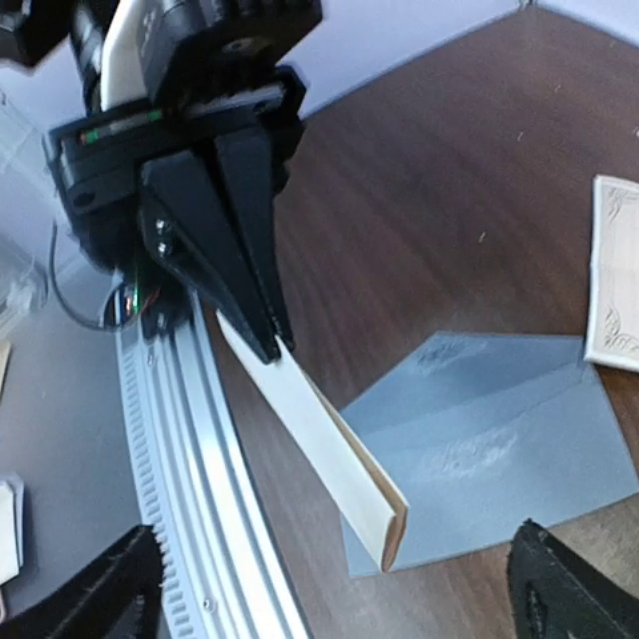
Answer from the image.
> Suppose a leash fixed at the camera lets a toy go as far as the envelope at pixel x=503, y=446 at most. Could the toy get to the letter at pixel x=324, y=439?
yes
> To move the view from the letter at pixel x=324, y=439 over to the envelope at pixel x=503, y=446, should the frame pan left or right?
right
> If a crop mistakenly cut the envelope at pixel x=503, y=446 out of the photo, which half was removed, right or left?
right
